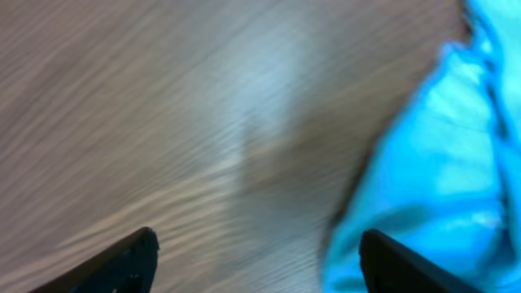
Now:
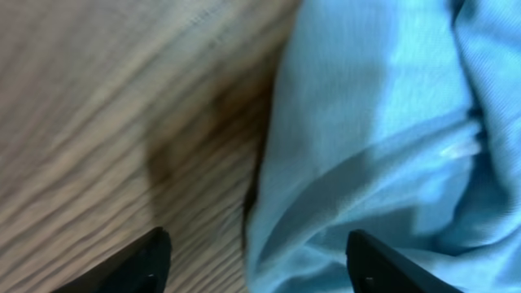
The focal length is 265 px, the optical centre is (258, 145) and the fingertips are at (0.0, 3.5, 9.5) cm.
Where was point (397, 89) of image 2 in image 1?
[452, 171]
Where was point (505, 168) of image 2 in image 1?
[517, 241]
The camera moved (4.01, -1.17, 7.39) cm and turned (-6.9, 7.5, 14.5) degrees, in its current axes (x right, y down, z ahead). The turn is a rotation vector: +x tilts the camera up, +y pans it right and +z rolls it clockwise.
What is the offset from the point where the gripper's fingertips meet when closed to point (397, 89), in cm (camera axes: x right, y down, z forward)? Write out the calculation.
Same point in image 1: (452, 171)
Lens distortion: small
Without the rotation = (452, 171) rotated by (6.9, -7.5, -14.5) degrees = (401, 97)
Disparity in y = 97 − 89 = 8 px, too small to triangulate
Depth ≈ 10.3 cm
Right of the camera = (x − centre x) × depth / focal length = (397 − 258) × 10.3 / 265 = 5.4 cm
Down from the camera = (y − centre y) × depth / focal length = (89 − 145) × 10.3 / 265 = -2.2 cm
From the fingertips = (right, down, depth) − fingertips = (5.4, -2.2, 10.3) − (0.0, 3.5, 9.5) = (5.4, -5.7, 0.8) cm
Would the fingertips close on that exact spot? no
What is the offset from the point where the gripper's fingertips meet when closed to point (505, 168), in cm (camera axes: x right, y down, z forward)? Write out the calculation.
Same point in image 1: (517, 241)
Lens distortion: small
Without the rotation = (517, 241) rotated by (6.9, -7.5, -14.5) degrees = (462, 144)
Disparity in x = 462 − 505 = -43 px
Pixels from centre = 462 − 258 = 204 px
Depth = (focal length × move right − pixels from centre × move ahead) / disparity = (265 × 4.01 − 204 × 7.39) / (-43) = (1062.65 − 1507.56) / (-43) = -444.91 / (-43) = 10.3 cm
Right of the camera = (x − centre x) × depth / focal length = (505 − 258) × 10.3 / 265 = 9.6 cm
Down from the camera = (y − centre y) × depth / focal length = (168 − 145) × 10.3 / 265 = 0.9 cm
From the fingertips = (right, down, depth) − fingertips = (9.6, 0.9, 10.3) − (0.0, 3.5, 9.5) = (9.6, -2.6, 0.8) cm
Would the fingertips close on that exact spot? no
